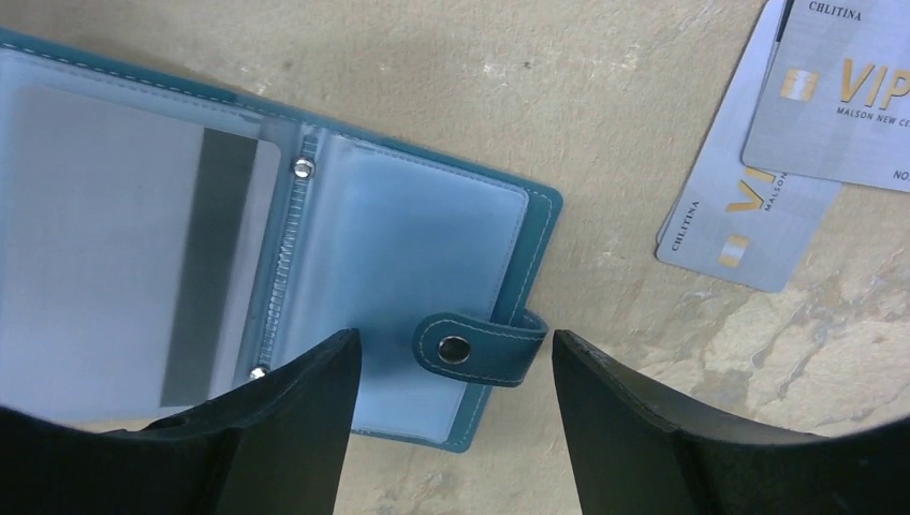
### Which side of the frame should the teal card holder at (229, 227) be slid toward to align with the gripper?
right

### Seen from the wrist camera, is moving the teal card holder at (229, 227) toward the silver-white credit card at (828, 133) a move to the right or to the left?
right

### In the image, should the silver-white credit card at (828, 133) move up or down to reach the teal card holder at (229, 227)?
down

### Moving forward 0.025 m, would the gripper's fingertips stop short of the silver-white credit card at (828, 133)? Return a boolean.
true

